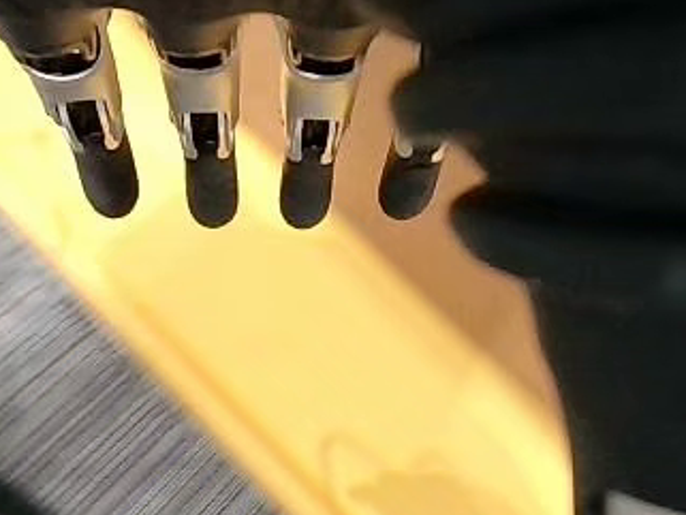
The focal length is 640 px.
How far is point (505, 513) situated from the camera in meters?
0.390

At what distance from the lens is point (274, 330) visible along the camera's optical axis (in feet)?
1.252

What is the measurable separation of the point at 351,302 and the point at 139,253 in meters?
0.134

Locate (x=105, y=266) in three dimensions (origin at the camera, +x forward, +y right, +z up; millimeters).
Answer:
(360, -139, -5)

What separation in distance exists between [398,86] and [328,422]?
0.323m

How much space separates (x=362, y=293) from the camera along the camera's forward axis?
1.337ft

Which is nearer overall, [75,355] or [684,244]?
[684,244]

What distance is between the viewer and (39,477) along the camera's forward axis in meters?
0.478

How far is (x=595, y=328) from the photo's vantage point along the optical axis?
0.200ft

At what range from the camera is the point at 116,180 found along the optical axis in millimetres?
151

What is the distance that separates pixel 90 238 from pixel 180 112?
250mm

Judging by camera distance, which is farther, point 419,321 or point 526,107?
point 419,321

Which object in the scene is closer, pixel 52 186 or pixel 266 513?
pixel 52 186

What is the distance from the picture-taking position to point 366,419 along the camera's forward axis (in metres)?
0.382

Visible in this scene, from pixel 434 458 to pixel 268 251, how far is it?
16.2cm

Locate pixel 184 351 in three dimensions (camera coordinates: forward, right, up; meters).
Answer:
(0.360, -0.092, -0.055)

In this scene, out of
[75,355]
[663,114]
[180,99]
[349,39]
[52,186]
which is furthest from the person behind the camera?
[75,355]

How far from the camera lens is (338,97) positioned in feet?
0.464

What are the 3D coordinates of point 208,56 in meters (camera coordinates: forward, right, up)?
(0.116, -0.024, 0.036)

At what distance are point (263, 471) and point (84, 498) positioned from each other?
8.87 inches

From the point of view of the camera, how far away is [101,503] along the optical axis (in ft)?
1.603

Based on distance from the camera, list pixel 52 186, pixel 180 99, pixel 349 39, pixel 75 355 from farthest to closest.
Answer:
pixel 75 355
pixel 52 186
pixel 180 99
pixel 349 39
